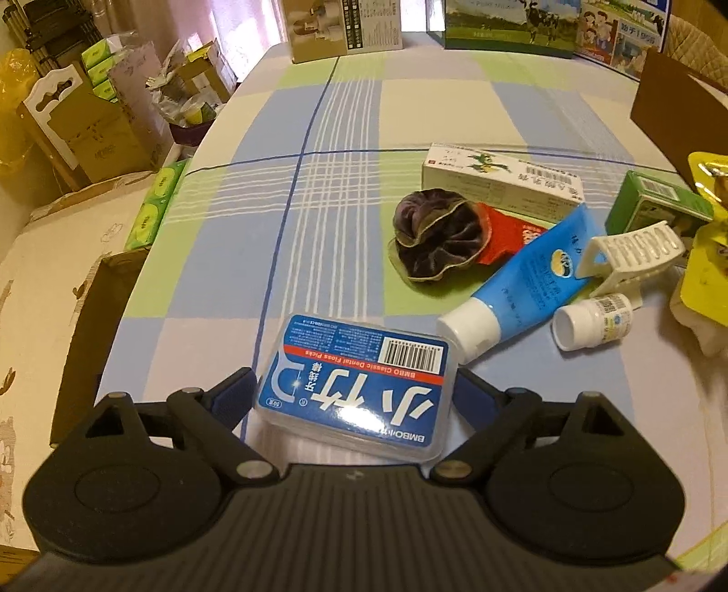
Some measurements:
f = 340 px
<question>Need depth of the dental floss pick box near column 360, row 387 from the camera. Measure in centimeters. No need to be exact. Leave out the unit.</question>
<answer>13</answer>
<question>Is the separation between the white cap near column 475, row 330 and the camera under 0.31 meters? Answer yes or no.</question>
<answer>yes</answer>
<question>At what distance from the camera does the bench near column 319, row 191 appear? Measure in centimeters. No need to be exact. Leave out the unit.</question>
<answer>26</answer>
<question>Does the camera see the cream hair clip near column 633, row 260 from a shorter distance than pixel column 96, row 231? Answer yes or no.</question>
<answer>yes</answer>
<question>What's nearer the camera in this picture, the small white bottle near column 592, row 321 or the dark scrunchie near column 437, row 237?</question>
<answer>small white bottle</answer>
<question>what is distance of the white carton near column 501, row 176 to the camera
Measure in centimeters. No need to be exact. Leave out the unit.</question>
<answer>22</answer>
